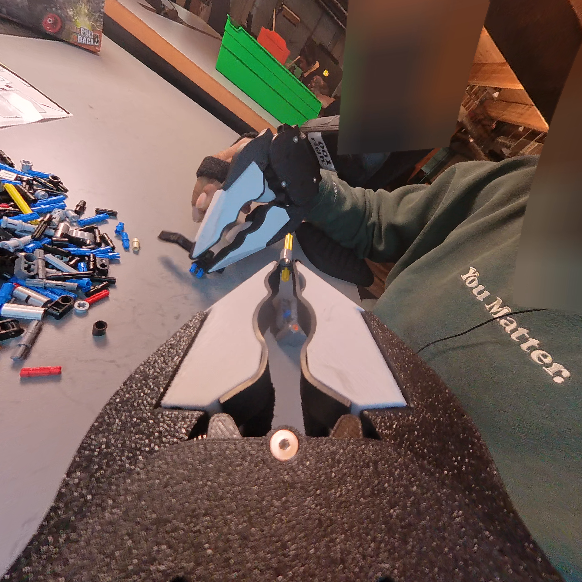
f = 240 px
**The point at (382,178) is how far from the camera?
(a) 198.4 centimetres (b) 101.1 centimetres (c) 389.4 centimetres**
(b)

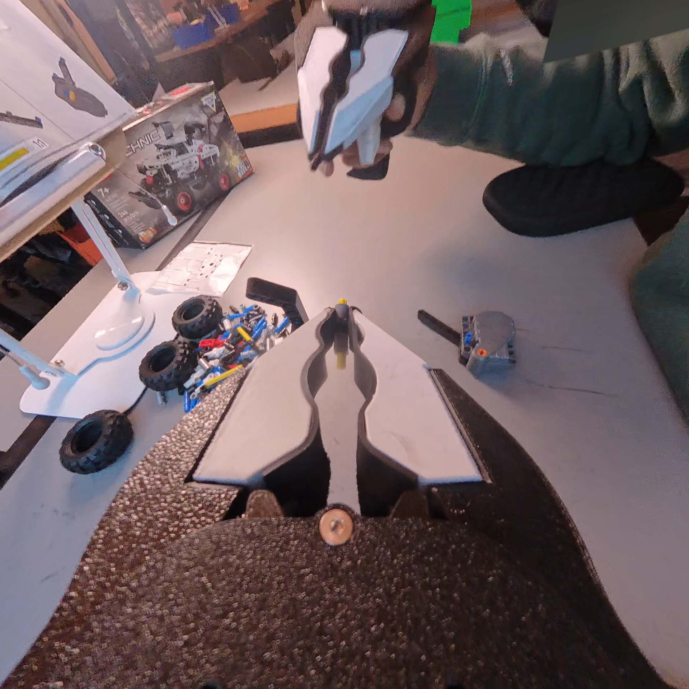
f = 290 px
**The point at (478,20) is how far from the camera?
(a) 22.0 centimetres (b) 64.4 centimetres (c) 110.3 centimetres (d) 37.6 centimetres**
(b)

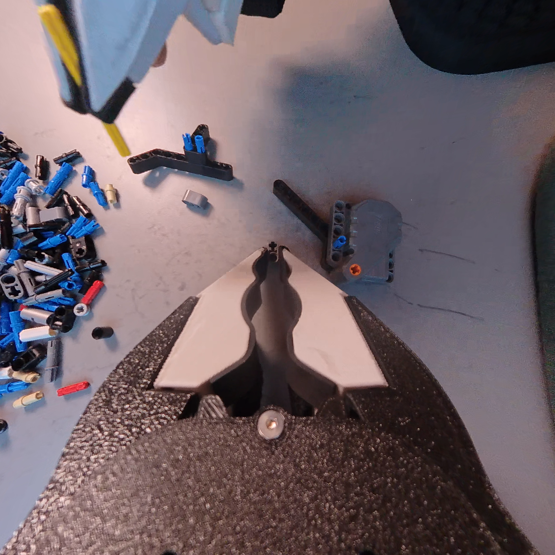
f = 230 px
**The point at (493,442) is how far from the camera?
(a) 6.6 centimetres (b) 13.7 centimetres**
(b)

